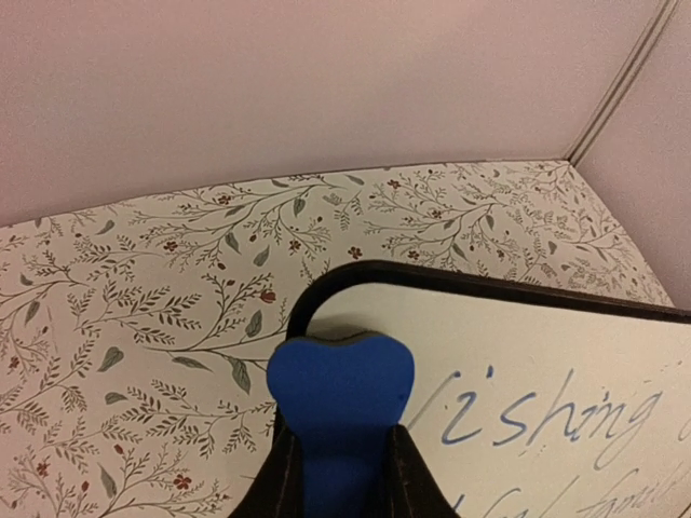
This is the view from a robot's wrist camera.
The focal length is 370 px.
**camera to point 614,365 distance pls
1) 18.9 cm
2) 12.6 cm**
2

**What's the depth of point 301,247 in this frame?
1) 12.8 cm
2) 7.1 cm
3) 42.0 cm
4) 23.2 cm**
3

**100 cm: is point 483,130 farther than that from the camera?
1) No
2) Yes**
1

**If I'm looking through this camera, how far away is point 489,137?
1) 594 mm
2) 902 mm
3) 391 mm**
1

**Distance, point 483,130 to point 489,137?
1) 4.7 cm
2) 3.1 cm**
2

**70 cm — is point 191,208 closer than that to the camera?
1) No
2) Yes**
2

